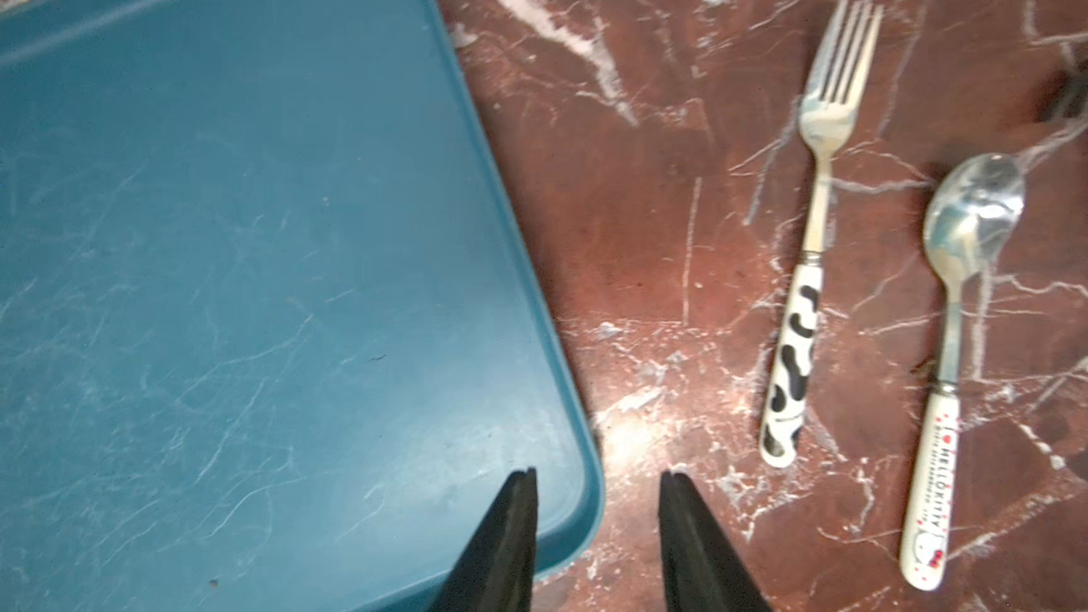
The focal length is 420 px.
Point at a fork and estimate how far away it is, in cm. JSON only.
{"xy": [838, 75], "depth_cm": 17.9}
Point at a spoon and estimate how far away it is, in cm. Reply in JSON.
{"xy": [972, 215], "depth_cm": 17.0}
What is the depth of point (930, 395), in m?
0.189
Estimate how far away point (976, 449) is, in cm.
19.5
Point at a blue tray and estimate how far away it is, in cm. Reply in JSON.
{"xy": [283, 370], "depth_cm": 17.7}
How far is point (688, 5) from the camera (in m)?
0.179
